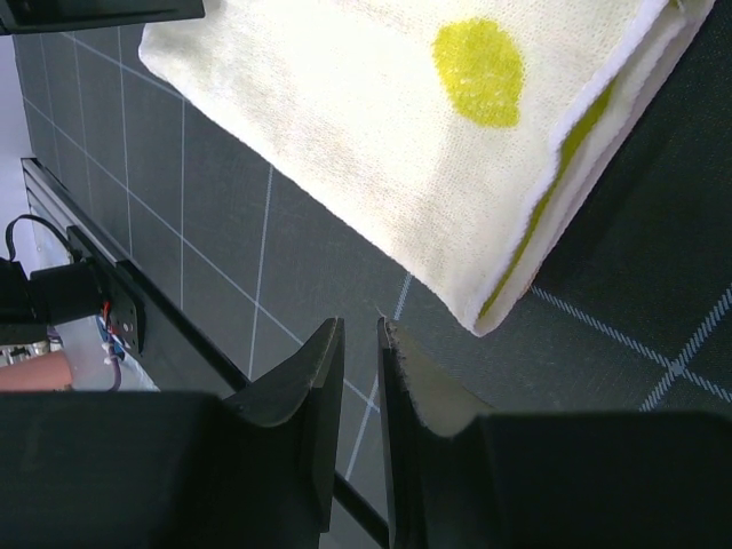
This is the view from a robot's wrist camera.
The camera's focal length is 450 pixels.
| sensor-to-surface at <265, 263> distance (mm) | 287 |
| distance from camera to the surface at <450, 170> (mm) | 161 |
| camera-nearest of the surface at <304, 42> and the surface at <69, 375> | surface at <304, 42> |
| shallower of the surface at <438, 36> and the surface at <256, 213> | surface at <438, 36> |
| camera-to-surface at <438, 33> distance (mm) | 147 |
| point-to-point distance the surface at <304, 42>–the surface at <265, 263> (mm) | 138 |
| distance from the surface at <438, 36> to the surface at <256, 213> (mm) | 168 |
